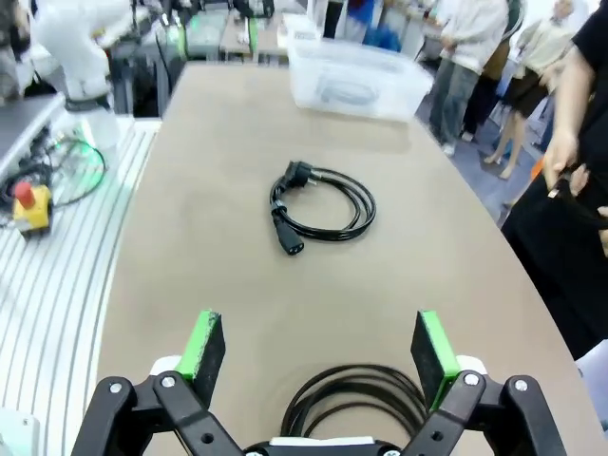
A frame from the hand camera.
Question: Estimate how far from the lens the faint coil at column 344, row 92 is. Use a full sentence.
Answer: The camera is separated from the faint coil at column 344, row 92 by 693 mm.

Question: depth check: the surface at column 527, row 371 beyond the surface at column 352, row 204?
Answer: nope

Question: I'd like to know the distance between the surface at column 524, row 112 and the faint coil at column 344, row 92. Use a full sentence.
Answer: Between the surface at column 524, row 112 and the faint coil at column 344, row 92, the distance is 2454 mm.

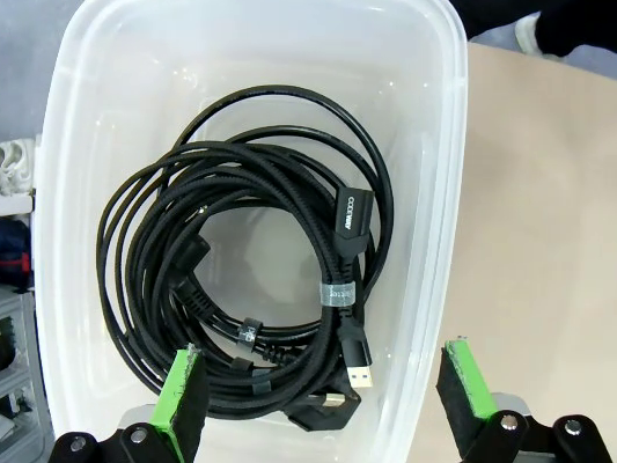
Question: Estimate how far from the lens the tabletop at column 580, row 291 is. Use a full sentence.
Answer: The camera is separated from the tabletop at column 580, row 291 by 268 mm.

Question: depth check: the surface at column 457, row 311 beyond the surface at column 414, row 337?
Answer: yep

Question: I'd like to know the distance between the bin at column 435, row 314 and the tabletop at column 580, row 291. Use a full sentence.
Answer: Between the bin at column 435, row 314 and the tabletop at column 580, row 291, the distance is 172 mm.

